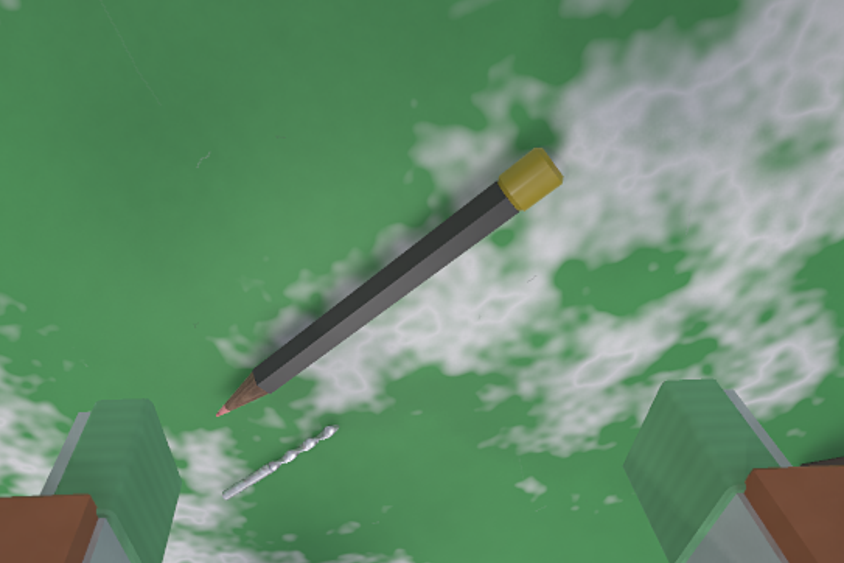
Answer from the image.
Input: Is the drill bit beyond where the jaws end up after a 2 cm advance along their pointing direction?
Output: Yes.
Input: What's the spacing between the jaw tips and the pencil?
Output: 3.8 cm.
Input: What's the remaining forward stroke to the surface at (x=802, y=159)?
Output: 4.5 cm.
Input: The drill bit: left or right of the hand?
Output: Left.
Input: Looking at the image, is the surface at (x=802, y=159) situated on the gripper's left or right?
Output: Right.
